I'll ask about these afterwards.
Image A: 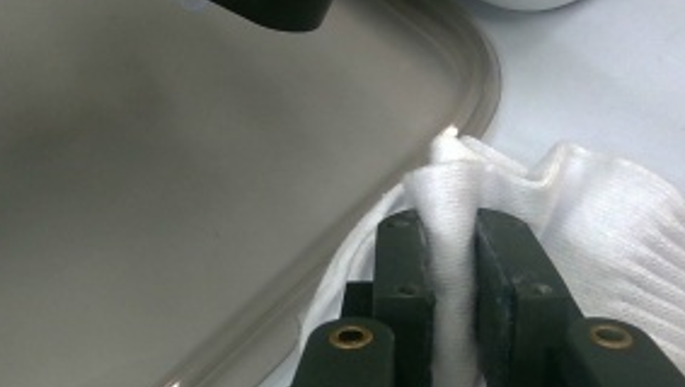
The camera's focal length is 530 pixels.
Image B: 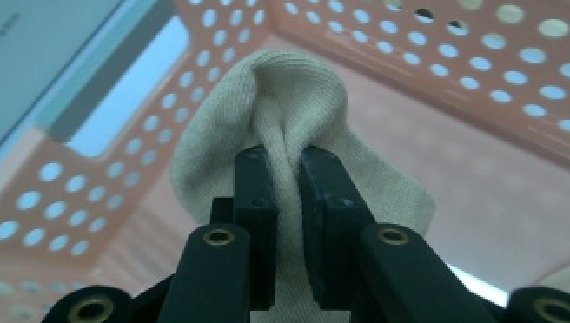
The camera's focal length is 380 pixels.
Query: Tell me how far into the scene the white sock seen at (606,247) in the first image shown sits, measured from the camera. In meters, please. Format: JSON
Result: {"estimate_m": 0.082}
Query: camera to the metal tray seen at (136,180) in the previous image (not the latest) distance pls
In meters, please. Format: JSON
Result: {"estimate_m": 0.185}
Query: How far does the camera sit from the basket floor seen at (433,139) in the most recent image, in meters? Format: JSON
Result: {"estimate_m": 0.207}
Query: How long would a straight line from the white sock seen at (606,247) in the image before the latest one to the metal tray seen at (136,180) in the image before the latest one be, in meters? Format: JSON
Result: {"estimate_m": 0.152}
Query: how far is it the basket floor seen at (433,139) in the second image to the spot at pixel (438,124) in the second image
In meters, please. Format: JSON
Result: {"estimate_m": 0.010}
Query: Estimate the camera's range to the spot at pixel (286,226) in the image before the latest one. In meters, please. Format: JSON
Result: {"estimate_m": 0.156}
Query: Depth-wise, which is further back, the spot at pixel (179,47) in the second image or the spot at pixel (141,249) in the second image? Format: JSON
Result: {"estimate": "spot at pixel (179,47) in the second image"}
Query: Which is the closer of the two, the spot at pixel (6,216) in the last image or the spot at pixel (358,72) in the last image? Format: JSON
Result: {"estimate": "spot at pixel (6,216) in the last image"}
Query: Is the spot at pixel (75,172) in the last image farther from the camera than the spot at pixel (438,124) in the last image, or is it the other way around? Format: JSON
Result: {"estimate": "spot at pixel (438,124) in the last image"}
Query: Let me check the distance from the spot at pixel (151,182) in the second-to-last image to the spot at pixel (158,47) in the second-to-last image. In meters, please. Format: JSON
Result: {"estimate_m": 0.058}
